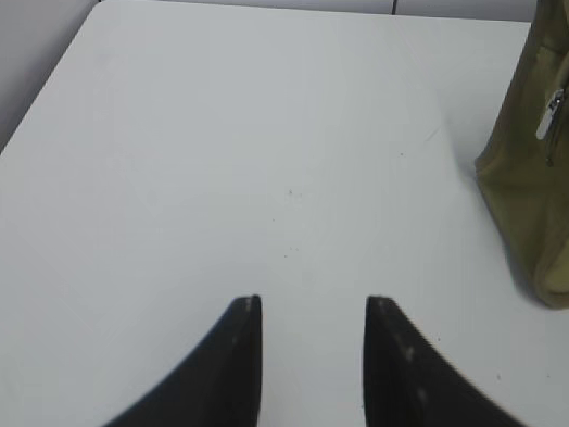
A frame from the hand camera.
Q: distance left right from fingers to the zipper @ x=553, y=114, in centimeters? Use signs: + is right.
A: 16.9
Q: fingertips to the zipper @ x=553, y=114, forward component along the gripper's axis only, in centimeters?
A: 26.8
